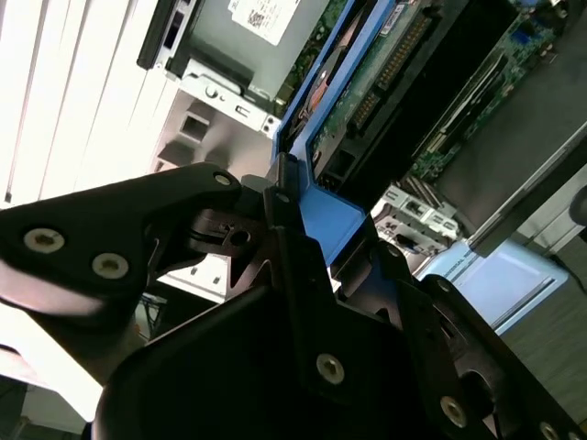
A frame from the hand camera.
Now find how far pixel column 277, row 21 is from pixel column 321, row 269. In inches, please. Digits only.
9.1

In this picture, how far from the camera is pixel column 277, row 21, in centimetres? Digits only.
26.2

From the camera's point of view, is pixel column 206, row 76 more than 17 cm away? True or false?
true

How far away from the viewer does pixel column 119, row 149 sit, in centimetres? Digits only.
47.5

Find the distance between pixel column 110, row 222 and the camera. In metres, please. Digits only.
0.077

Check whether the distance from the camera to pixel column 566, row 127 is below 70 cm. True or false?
true

